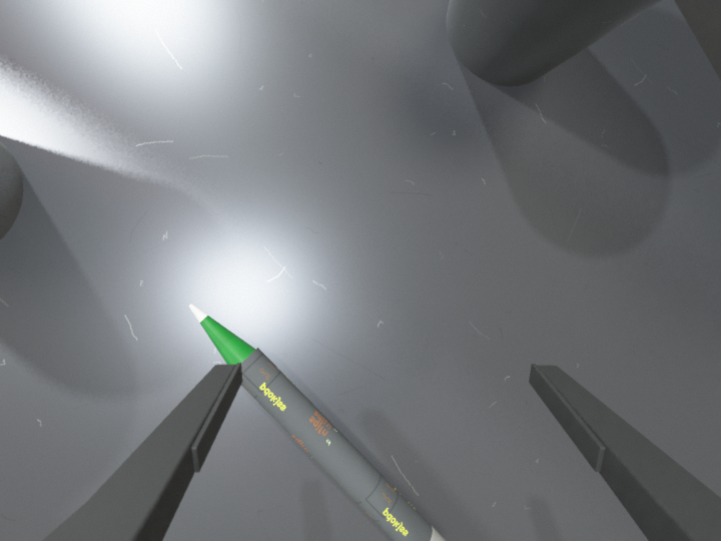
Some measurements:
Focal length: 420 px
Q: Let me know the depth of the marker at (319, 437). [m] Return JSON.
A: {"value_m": 0.161}
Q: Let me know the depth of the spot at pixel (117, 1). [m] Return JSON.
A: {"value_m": 0.181}
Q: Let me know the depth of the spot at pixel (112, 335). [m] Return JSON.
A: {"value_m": 0.167}
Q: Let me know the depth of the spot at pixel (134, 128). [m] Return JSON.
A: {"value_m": 0.176}
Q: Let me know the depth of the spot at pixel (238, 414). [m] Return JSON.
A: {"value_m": 0.171}
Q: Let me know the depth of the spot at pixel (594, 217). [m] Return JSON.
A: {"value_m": 0.205}
